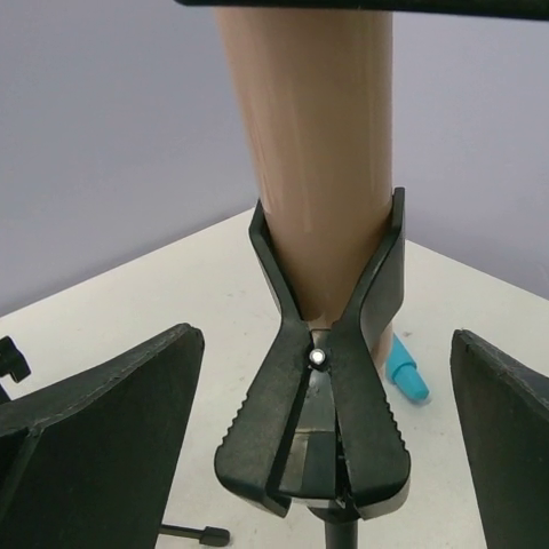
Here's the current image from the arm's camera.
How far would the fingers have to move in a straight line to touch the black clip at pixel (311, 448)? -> 0.050 m
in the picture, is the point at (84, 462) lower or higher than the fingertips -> lower
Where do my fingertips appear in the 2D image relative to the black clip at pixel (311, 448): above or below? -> above
